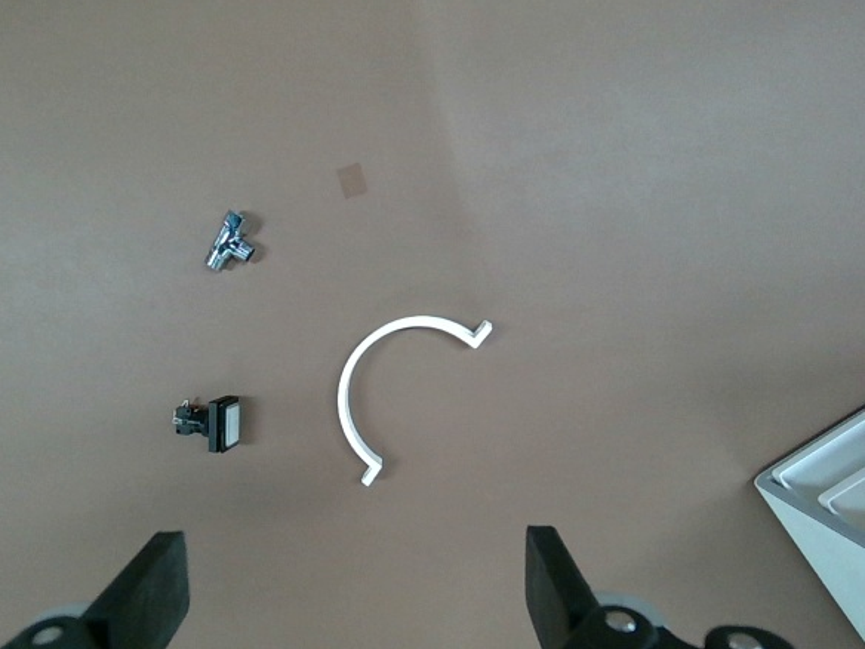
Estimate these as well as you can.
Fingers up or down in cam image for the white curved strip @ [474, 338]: up
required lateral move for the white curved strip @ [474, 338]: right
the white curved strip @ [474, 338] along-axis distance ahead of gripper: 38.4cm
